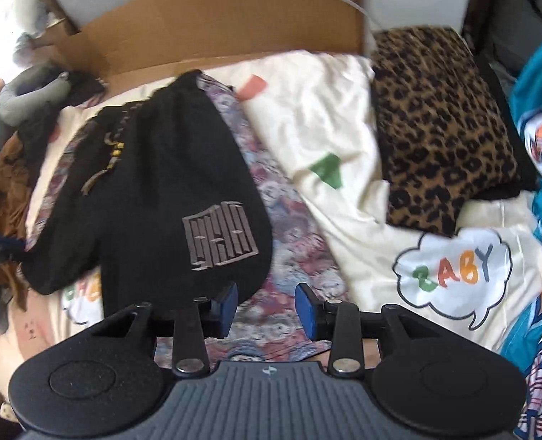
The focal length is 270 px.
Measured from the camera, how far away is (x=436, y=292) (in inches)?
10.31

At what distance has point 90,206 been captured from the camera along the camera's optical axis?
1.349 feet

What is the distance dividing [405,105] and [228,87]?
0.32m

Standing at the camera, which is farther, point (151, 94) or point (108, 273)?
point (151, 94)

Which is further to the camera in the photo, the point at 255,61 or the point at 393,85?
the point at 255,61

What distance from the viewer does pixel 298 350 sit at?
0.27 metres

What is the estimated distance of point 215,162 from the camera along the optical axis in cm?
37.6

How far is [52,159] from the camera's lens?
51.1 centimetres

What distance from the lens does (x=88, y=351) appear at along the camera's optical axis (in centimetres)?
5.1

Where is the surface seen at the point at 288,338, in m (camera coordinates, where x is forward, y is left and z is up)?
(0.277, -0.019, -0.132)

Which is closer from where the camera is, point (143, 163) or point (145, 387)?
point (145, 387)

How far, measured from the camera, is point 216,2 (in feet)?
1.32

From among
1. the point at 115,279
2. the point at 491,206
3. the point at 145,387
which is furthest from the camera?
the point at 115,279

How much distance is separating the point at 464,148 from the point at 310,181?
0.694 ft

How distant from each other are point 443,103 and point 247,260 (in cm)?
32.5

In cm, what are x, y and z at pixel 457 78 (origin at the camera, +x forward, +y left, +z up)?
(28.1, -27.3, 21.0)

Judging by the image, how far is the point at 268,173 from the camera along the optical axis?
0.35 m

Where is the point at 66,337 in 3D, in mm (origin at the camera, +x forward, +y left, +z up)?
(340, 371, -210)

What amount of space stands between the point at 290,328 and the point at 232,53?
57.5 cm

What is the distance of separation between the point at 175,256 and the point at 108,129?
342 millimetres

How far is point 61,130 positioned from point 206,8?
483mm

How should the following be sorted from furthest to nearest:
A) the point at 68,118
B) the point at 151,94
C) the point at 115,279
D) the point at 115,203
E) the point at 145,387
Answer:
the point at 68,118 > the point at 151,94 > the point at 115,203 > the point at 115,279 > the point at 145,387

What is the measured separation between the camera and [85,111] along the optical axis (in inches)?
22.14
